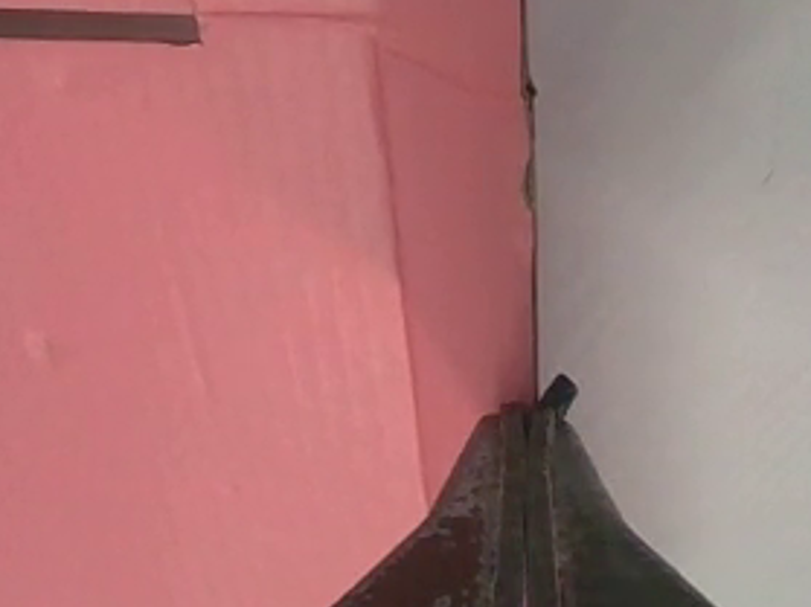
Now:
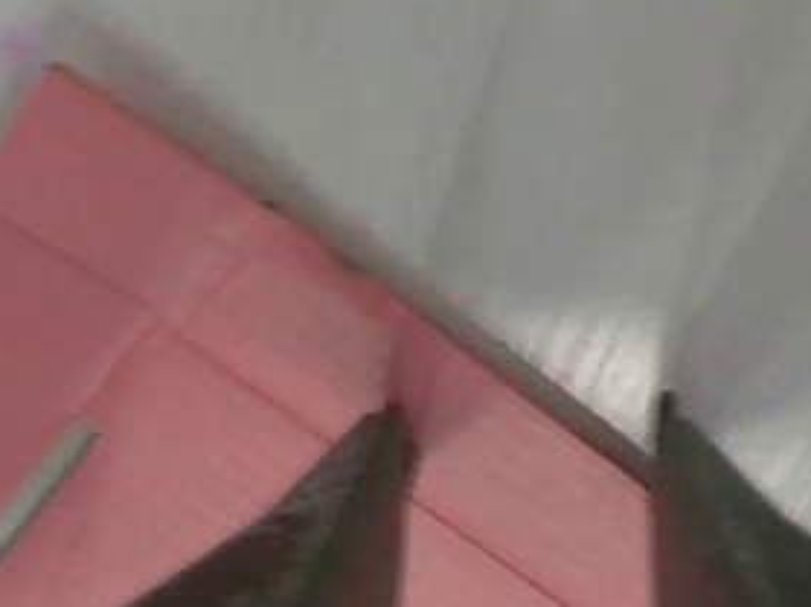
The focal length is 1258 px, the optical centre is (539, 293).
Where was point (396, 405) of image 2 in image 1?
moved
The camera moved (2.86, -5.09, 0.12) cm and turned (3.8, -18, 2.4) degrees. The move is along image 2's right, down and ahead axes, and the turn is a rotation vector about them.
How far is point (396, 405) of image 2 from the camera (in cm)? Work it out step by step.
Same point in image 1: it moved, so can't triangulate
Depth by eye ~ 15.4 cm
